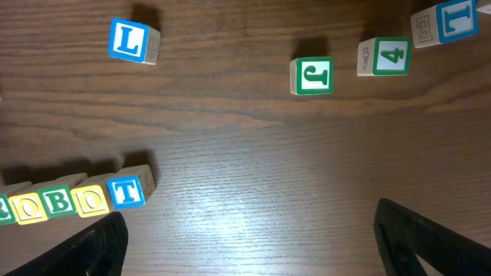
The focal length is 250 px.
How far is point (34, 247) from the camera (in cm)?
27.7
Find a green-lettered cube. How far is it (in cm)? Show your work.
Position in the image: (384, 52)
Opposite edges: (384, 37), (384, 75)
Apparent size = 75 − 37 = 38 px
Real size ≈ 3.0 cm
Distance = focal length × real size ÷ apparent size = 250 × 3.0 ÷ 38 = 19.7 cm
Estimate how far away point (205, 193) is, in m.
0.261
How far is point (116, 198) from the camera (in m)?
0.228
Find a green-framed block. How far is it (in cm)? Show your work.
Position in the image: (55, 195)
Opposite edges: (52, 186), (62, 216)
Apparent size = √((62 − 52)² + (216 − 186)²) = 32 px
Real size ≈ 3.0 cm
Distance = focal length × real size ÷ apparent size = 250 × 3.0 ÷ 32 = 23.4 cm
